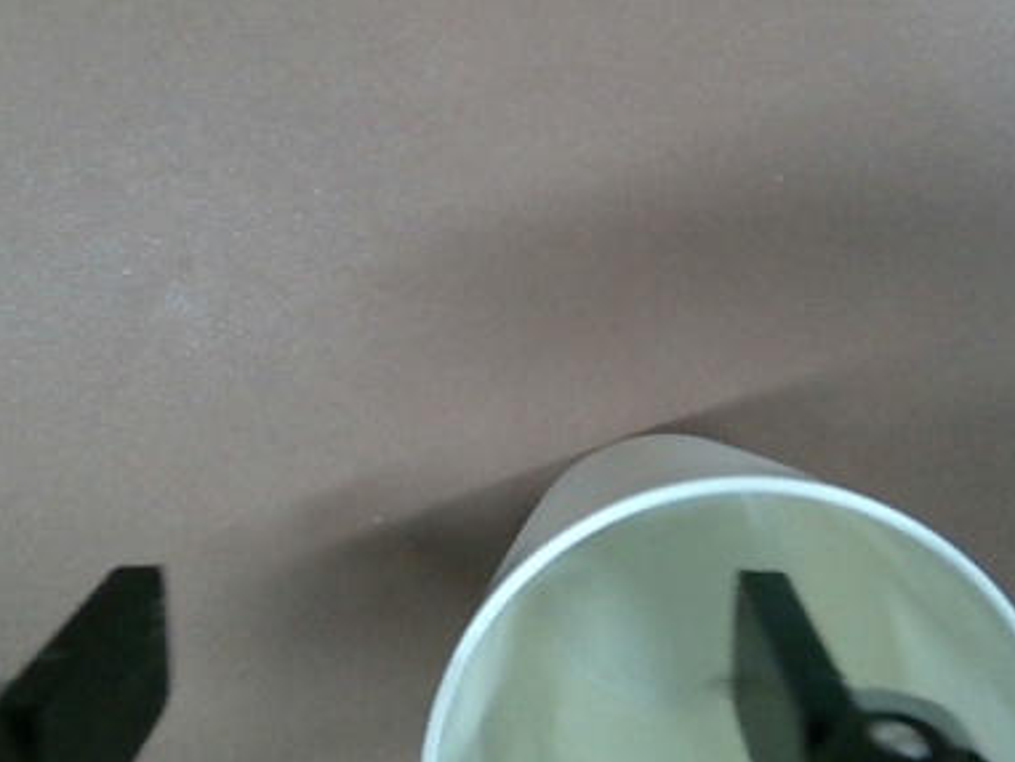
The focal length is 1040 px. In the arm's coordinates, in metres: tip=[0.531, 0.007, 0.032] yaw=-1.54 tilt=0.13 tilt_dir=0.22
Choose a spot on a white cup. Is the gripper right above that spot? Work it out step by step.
White cup: at (587, 750)
Where the gripper would land: (449, 633)
Gap right in the image ≈ 0.022 m
Gap up in the image ≈ -0.030 m
Image right, in the arm's axes = (cos(yaw), sin(yaw)) = (cos(-1.54), sin(-1.54)) = (0.031, -1.000)
Image up, in the arm's axes = (-sin(yaw), cos(yaw)) = (1.000, 0.031)
Move = gap right · image right + gap up · image up = 0.022 · (0.031, -1.000) + (-0.030) · (1.000, 0.031) = (-0.029, -0.023) m
Target = tip + move = (0.531, 0.007) + (-0.029, -0.023) = (0.502, -0.016) m
Length of the move = √((-0.029)² + (-0.023)²) = 0.037 m
Lined up (within 0.02 m)? 0.037 ≥ 0.02, so no
